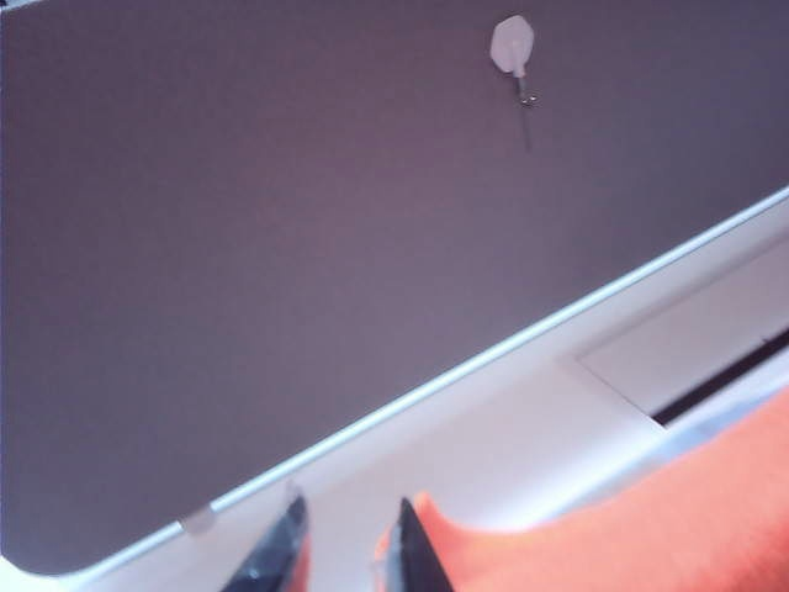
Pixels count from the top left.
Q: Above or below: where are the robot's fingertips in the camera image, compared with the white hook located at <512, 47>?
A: below
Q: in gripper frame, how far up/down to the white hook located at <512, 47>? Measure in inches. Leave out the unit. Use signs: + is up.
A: 1.8
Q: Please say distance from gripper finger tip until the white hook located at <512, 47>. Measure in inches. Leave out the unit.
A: 12.8
